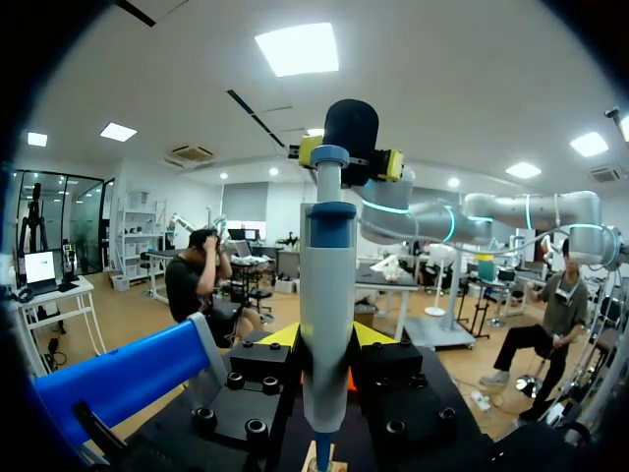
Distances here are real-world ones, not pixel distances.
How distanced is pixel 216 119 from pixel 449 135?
10.484 ft

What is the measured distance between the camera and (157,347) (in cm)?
15.9

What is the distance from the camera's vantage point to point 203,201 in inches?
205.76

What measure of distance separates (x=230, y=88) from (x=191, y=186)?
158.51 inches

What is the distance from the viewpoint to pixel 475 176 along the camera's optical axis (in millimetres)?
3323

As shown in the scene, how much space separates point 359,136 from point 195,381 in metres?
0.454

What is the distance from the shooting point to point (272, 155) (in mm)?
3755

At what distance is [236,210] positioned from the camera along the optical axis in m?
5.579

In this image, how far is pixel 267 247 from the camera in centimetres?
528.5

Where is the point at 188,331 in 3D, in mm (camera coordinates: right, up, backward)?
(-176, -111, -212)

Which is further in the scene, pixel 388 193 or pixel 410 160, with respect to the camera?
pixel 410 160

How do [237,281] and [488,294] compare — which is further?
[488,294]

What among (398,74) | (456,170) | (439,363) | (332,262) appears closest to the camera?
(332,262)

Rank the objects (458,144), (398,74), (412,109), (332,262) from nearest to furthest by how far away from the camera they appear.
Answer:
(332,262), (398,74), (412,109), (458,144)

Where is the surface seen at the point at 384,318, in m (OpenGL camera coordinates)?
(0.880, -1.049, -2.836)

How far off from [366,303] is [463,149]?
2838 mm

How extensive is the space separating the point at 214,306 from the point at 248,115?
2299 mm

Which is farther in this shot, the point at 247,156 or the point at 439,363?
the point at 247,156

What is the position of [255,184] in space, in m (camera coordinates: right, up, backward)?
(-1.951, 1.741, -5.475)

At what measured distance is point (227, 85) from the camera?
1.473m

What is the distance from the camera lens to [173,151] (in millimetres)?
2900

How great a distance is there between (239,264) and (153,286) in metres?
1.879

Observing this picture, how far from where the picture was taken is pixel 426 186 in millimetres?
4843
